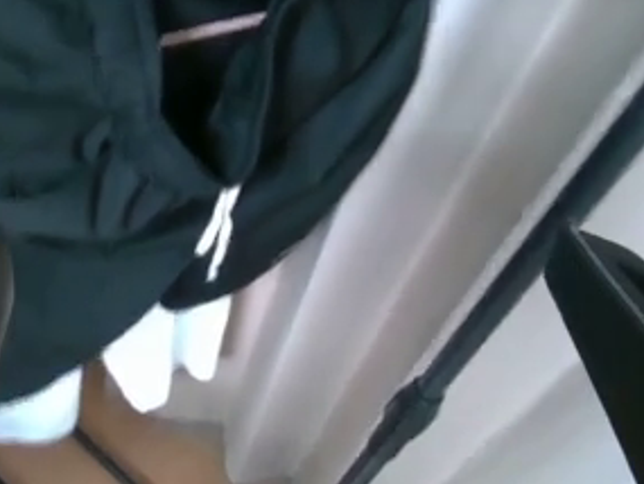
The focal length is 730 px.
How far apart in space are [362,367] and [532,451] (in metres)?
0.241

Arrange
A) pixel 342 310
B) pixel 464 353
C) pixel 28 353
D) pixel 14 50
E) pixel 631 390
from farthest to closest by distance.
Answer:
pixel 342 310
pixel 28 353
pixel 464 353
pixel 14 50
pixel 631 390

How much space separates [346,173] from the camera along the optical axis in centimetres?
69.3

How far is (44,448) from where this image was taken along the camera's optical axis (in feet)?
4.058

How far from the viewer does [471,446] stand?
0.950 meters

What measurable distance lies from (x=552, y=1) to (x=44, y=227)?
440 millimetres

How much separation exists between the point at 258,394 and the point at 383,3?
65.0 centimetres

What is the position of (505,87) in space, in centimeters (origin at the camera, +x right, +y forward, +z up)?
(16.1, 69.1, 13.8)

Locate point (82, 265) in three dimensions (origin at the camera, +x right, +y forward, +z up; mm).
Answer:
(-189, 558, -18)

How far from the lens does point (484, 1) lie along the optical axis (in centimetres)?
61.9

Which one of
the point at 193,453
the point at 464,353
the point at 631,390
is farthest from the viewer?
the point at 193,453

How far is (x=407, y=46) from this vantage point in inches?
24.29

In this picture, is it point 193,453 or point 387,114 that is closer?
point 387,114

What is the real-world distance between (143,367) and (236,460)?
0.402 m

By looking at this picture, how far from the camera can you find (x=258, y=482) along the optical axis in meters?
1.245

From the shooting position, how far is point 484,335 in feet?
1.553

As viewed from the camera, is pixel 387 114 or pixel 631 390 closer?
pixel 631 390

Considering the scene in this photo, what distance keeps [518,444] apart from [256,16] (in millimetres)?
600

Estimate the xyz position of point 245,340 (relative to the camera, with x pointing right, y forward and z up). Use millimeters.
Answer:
(-114, 1056, -142)

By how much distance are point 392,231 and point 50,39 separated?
49.7 centimetres

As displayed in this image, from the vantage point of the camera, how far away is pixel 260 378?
103.8 centimetres

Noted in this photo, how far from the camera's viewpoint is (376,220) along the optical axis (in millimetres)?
813

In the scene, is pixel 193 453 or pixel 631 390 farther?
pixel 193 453
